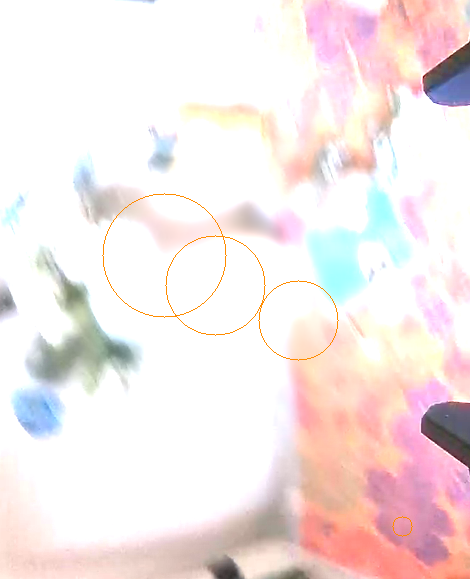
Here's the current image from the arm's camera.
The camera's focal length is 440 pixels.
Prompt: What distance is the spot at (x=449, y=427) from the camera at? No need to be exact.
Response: 0.09m

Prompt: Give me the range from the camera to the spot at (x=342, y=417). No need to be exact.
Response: 0.42m

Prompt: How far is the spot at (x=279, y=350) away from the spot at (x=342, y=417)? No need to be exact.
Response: 0.13m

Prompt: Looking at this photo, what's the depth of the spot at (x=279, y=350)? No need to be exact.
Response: 0.52m

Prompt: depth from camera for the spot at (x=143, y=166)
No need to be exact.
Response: 0.52m

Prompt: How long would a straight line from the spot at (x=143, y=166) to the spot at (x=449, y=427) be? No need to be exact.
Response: 0.50m

